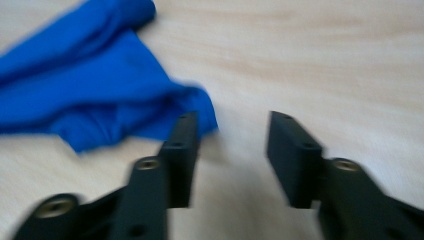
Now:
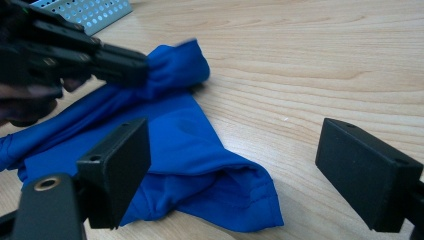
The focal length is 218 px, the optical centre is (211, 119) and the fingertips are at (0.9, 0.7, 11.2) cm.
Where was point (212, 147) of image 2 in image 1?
[158, 77]
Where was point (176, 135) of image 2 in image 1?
[124, 70]
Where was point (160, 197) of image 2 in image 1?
[114, 125]
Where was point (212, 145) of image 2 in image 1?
[158, 75]
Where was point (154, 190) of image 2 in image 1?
[108, 120]
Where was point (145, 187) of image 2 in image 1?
[99, 118]
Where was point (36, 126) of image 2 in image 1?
out of view
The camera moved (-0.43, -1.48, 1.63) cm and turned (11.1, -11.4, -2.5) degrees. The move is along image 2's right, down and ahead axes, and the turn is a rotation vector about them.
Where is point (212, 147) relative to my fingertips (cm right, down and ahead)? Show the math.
In image 1: (158, 77)
Lens distortion: small
Without the rotation = (158, 77) rotated by (-11.1, 11.4, 2.5) degrees = (204, 119)
Parallax in y = 119 - 147 = -28 px
Pixels from centre = 119 - 119 = 0 px
Depth = (focal length * move down - pixels from centre * move ahead) / parallax = (218 * (-1.48) - 0 * 1.63) / (-28) = (-322.64 - 0) / (-28) = -322.64 / (-28) = 11.5 cm
Right of the camera = (x - centre x) * depth / focal length = (212 - 211) * 11.5 / 218 = 0.1 cm
Down from the camera = (y - centre y) * depth / focal length = (147 - 119) * 11.5 / 218 = 1.5 cm
From the fingertips = (right, down, depth) - fingertips = (0.1, 1.5, 11.5) - (0.9, 0.7, 11.2) = (-0.8, 0.8, 0.3) cm
Would closing now pinch that exact spot? yes
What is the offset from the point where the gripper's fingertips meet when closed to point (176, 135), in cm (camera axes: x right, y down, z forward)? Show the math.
In image 1: (124, 70)
Lens distortion: small
Without the rotation = (124, 70) rotated by (-11.1, 11.4, 2.5) degrees = (174, 112)
Parallax in y = 112 - 135 = -23 px
Pixels from centre = 112 - 119 = -7 px
Depth = (focal length * move down - pixels from centre * move ahead) / parallax = (218 * (-1.48) - (-7) * 1.63) / (-23) = (-322.64 - (-11.41)) / (-23) = -311.23 / (-23) = 13.5 cm
Right of the camera = (x - centre x) * depth / focal length = (176 - 211) * 13.5 / 218 = -2.2 cm
Down from the camera = (y - centre y) * depth / focal length = (135 - 119) * 13.5 / 218 = 1.0 cm
From the fingertips = (right, down, depth) - fingertips = (-2.2, 1.0, 13.5) - (0.9, 0.7, 11.2) = (-3.1, 0.3, 2.3) cm
Would closing now pinch that exact spot? no
